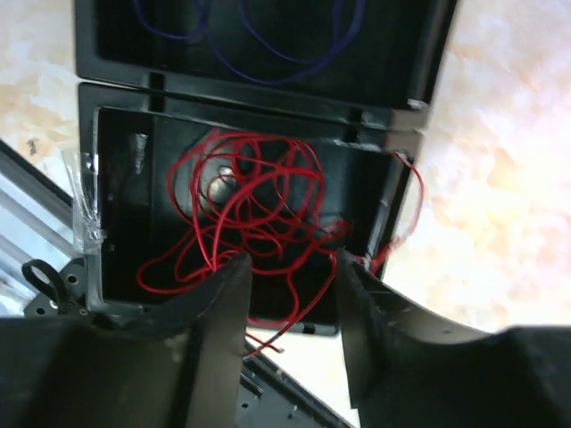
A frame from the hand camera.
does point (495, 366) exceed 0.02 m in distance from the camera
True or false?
True.
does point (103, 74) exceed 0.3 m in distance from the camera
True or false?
False.
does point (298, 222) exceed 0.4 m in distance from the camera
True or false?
False.
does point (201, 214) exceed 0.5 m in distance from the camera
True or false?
False.
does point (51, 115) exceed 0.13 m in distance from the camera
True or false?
True.
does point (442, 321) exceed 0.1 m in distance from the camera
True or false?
False.
